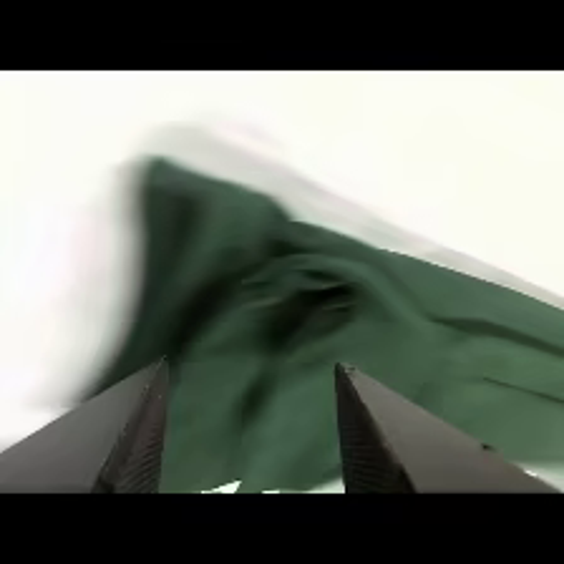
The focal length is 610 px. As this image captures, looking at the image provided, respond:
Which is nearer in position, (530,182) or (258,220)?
(258,220)

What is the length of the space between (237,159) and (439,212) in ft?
0.542

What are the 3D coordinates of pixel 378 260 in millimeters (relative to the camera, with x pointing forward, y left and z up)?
(372, -71, 19)

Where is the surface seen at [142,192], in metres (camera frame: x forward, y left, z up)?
(0.273, 0.054, 0.045)

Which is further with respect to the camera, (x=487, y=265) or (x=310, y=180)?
(x=487, y=265)

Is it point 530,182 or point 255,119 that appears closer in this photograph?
point 255,119

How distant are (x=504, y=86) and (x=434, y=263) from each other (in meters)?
0.120

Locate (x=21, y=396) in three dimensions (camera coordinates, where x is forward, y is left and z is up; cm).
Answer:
(28.5, 11.4, -4.9)

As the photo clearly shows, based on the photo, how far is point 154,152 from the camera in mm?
268

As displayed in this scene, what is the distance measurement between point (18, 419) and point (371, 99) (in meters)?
0.242

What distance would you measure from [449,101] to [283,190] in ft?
0.407

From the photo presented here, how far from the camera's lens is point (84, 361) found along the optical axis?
0.296 meters

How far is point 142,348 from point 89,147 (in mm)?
107

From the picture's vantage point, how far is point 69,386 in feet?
0.975

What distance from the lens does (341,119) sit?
0.318 meters

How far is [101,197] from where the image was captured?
0.263 m

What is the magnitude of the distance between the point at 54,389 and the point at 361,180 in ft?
0.652

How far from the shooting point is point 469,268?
1.446 feet

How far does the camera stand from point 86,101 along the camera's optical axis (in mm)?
241

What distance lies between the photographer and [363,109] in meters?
0.324

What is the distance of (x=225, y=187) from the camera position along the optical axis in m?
0.295
